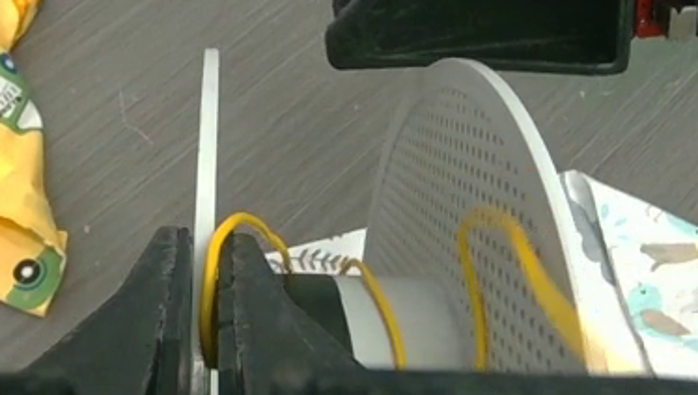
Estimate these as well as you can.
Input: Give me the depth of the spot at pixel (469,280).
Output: Around 191 mm
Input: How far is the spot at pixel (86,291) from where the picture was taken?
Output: Around 526 mm
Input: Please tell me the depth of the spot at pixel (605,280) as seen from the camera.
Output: Around 556 mm
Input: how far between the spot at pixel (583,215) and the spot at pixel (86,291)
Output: Around 336 mm
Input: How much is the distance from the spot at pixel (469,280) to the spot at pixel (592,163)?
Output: Around 434 mm
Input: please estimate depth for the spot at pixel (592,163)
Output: Around 599 mm
